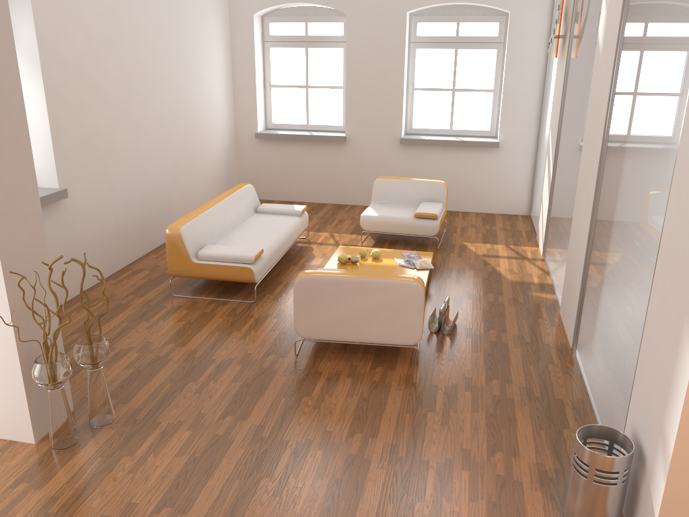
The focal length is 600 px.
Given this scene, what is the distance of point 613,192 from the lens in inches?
145

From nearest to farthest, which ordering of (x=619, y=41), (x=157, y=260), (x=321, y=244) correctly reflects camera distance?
1. (x=619, y=41)
2. (x=157, y=260)
3. (x=321, y=244)

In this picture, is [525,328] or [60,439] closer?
[60,439]

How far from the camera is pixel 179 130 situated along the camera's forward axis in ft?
23.3

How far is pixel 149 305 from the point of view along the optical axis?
5227 millimetres

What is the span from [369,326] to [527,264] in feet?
9.24

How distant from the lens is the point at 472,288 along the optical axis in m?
5.68

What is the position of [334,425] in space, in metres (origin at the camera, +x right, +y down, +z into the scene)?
(-0.06, 1.00, 3.58)

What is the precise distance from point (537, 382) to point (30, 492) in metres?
3.10

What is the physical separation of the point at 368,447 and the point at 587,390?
157cm

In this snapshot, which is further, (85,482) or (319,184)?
(319,184)

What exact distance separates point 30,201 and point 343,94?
6016mm

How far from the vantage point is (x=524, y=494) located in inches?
119

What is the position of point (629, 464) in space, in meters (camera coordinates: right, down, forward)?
(1.27, 0.91, 2.65)

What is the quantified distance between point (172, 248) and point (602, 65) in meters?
3.72

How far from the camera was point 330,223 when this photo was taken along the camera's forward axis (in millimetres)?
7816

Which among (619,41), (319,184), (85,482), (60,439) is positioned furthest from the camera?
(319,184)

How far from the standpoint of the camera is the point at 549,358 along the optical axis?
14.4 feet

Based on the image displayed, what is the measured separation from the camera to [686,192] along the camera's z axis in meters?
2.39

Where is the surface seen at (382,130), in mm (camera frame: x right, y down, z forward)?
(530, -1779, 8327)

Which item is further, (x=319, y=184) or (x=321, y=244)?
(x=319, y=184)

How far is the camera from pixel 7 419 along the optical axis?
11.0 feet

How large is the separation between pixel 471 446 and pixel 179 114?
5334mm
